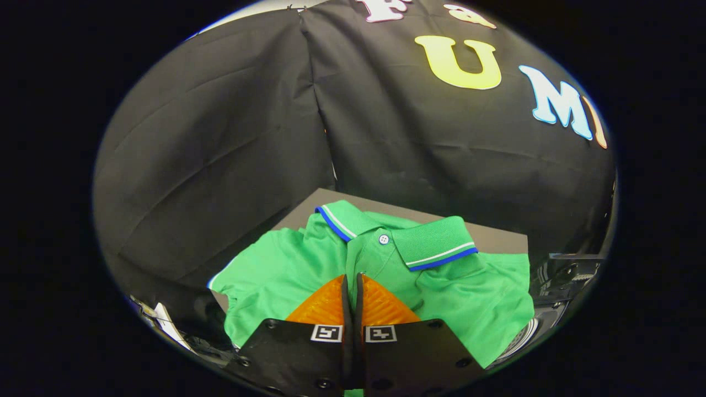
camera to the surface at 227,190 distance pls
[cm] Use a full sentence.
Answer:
The surface at 227,190 sits 53.2 cm from the camera.
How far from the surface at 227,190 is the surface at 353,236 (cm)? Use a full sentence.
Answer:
Taking depth into account, the surface at 353,236 and the surface at 227,190 are 58.9 cm apart.
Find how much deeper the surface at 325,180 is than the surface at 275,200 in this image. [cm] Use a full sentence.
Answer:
In this image, the surface at 325,180 is behind the surface at 275,200 by roughly 11.3 cm.
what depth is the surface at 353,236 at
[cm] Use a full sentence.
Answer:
The camera sees the surface at 353,236 at a depth of 18.9 cm.
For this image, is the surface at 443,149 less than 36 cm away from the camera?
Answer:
No.
